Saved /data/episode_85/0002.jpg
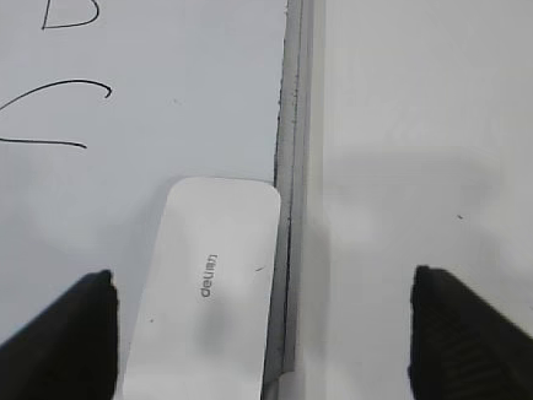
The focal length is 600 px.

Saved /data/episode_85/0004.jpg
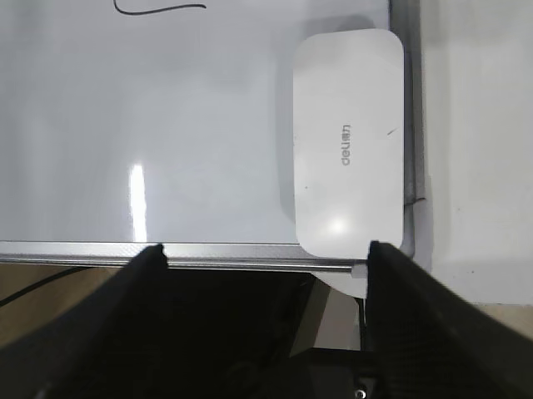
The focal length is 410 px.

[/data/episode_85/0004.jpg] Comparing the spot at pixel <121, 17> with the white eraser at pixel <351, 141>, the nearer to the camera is the white eraser at pixel <351, 141>.
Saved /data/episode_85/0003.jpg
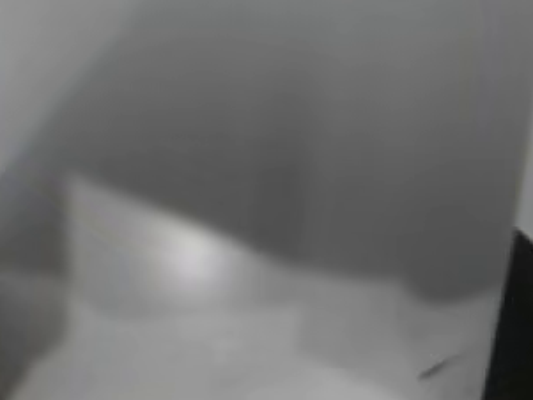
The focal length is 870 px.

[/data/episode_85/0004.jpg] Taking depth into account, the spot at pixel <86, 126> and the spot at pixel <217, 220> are 12 centimetres apart.
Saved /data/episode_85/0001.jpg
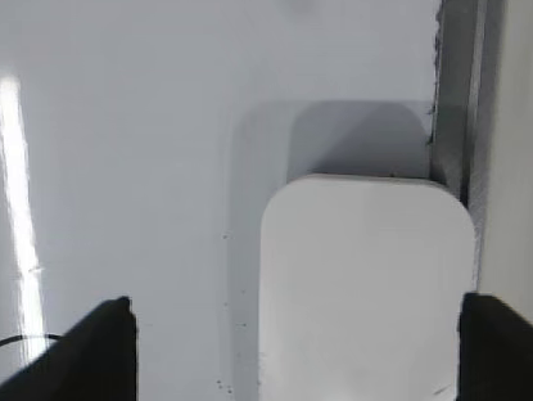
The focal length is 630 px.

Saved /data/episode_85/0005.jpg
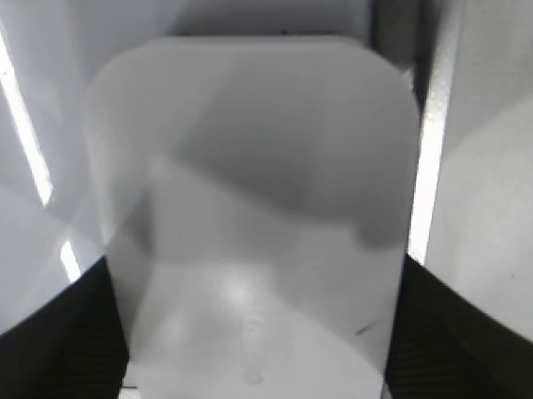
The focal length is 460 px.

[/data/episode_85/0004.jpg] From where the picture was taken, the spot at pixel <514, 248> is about 25 centimetres away.
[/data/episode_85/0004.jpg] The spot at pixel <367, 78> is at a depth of 23 centimetres.
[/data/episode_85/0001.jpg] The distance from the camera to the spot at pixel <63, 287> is 24 centimetres.
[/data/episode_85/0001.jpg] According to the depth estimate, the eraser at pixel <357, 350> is 19 centimetres from the camera.
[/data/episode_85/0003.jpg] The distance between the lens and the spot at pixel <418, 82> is 9 centimetres.
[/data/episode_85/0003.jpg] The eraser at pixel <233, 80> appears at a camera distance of 9 centimetres.
